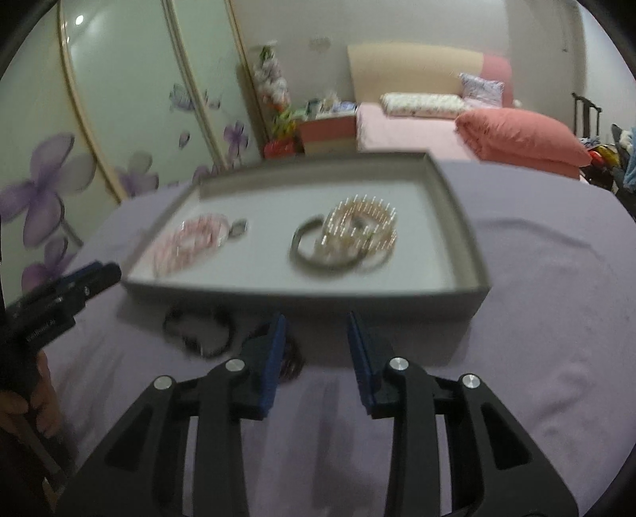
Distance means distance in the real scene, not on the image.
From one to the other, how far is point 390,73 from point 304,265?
2.050m

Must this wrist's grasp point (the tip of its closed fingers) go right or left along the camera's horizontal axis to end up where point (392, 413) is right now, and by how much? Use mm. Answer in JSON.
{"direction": "right", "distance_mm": 23}

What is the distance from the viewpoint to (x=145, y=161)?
2.874 ft

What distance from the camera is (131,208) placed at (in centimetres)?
41.7

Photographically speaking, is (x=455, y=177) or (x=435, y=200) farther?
(x=455, y=177)

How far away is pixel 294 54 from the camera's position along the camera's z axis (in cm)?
150.6

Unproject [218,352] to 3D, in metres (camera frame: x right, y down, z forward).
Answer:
(-0.071, 0.067, 0.157)

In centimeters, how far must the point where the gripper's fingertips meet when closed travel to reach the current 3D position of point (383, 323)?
4.8

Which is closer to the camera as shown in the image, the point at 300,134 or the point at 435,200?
the point at 435,200

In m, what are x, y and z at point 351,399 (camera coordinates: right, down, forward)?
(0.020, 0.080, 0.122)

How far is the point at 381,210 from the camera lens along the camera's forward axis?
21.8 cm

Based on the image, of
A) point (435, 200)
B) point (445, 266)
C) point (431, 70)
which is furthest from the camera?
point (431, 70)

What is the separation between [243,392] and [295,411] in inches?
3.05

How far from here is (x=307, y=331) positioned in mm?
160

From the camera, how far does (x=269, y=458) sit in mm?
102

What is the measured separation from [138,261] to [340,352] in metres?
0.241

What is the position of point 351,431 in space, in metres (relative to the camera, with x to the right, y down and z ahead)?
(0.019, 0.094, 0.109)

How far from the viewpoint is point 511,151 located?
729mm

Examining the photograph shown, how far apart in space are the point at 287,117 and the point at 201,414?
2136mm

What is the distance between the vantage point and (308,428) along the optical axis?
114 millimetres

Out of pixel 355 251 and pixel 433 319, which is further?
pixel 355 251

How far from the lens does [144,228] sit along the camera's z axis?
32.6 centimetres

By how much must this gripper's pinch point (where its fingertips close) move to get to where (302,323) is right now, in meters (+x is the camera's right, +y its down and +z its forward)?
(-0.011, 0.007, 0.035)

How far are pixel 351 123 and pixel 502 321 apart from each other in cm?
183.3

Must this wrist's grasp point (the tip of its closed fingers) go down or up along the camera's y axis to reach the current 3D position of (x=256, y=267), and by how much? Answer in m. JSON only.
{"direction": "up", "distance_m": 0.029}

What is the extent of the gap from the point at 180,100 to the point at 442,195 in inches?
58.37

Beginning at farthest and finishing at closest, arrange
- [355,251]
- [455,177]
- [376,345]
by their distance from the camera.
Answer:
[455,177]
[355,251]
[376,345]
